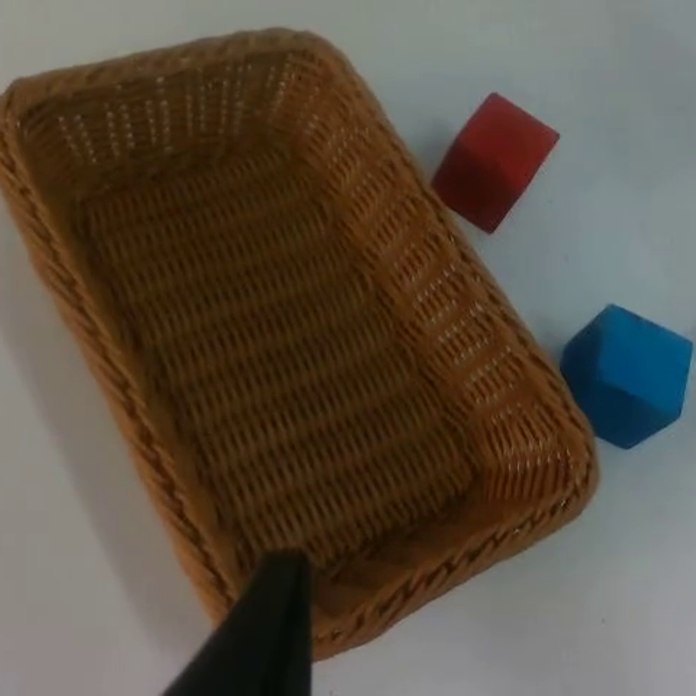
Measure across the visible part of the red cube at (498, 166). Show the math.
Physical span: about 4.7 cm
Edge pixels: (455, 137), (526, 185)
Span in the image = sqrt((526 - 455)^2 + (185 - 137)^2) = 86 px
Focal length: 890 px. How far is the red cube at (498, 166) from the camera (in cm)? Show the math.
Distance from the camera = focal length * physical span / span in the image = 890 * 4.7 / 86 = 48.6 cm
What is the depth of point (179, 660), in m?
0.384
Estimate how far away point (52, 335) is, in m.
0.434
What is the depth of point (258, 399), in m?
0.435
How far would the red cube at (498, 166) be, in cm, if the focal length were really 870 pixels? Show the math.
Distance from the camera = focal length * physical span / span in the image = 870 * 4.7 / 86 = 47.5 cm
